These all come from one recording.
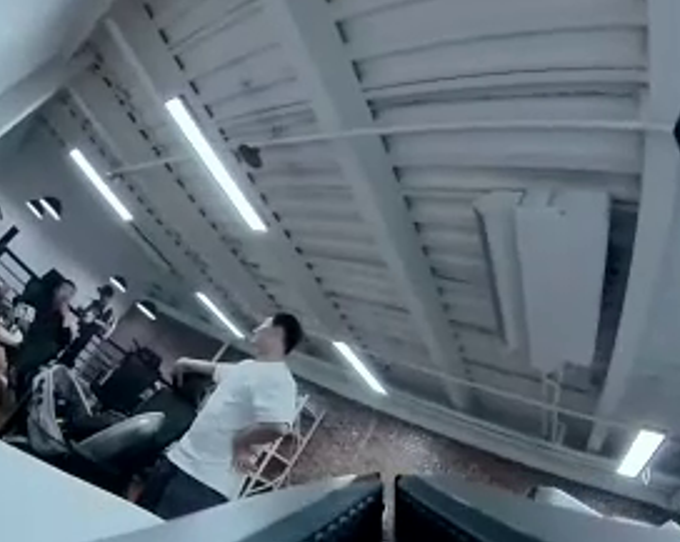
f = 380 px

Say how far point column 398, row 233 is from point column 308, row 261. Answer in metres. About 1.85 m apart.
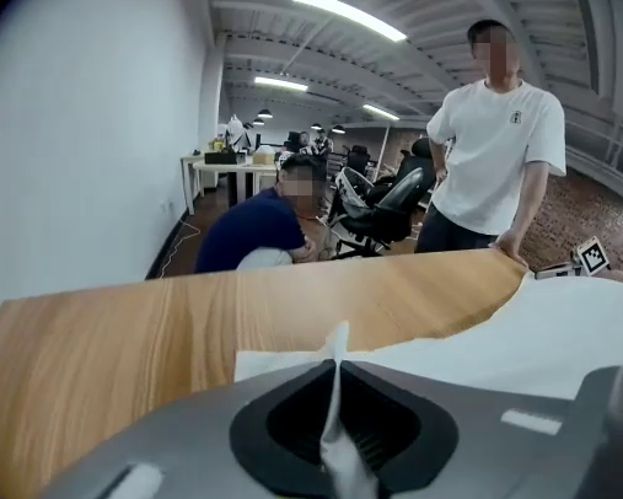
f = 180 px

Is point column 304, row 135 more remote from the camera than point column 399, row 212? yes
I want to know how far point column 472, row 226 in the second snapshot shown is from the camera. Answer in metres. Depth: 0.64 m.
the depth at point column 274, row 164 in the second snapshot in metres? Point column 274, row 164 in the second snapshot sits about 1.36 m away.
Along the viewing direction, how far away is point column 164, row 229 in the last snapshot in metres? The depth is 1.52 m.
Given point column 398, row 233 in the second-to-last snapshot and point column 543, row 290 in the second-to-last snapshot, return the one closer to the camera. point column 543, row 290 in the second-to-last snapshot
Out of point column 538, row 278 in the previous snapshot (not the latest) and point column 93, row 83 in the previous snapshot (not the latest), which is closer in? Point column 538, row 278 in the previous snapshot (not the latest).
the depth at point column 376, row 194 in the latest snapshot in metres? Around 1.31 m.
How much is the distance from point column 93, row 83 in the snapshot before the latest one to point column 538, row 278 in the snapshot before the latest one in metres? I get 4.84 m.
